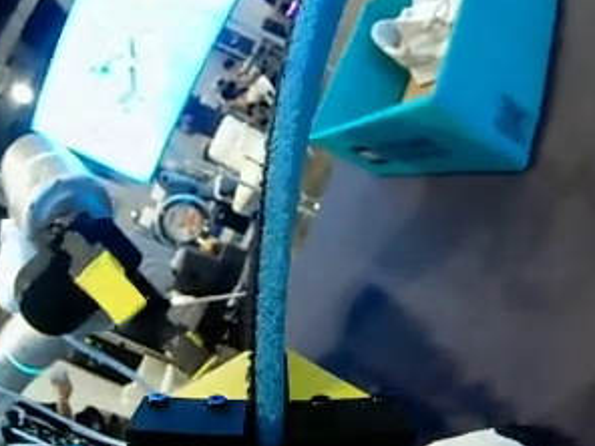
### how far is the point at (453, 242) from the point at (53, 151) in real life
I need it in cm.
It's about 46.4 cm.

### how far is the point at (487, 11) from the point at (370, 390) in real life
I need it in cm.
It's about 45.6 cm.

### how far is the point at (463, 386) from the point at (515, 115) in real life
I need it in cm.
It's about 27.5 cm.

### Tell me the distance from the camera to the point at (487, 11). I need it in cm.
36.8 cm, roughly.

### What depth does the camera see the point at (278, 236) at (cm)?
I'd estimate 7.7 cm.

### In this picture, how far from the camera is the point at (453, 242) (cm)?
Its depth is about 47.4 cm.

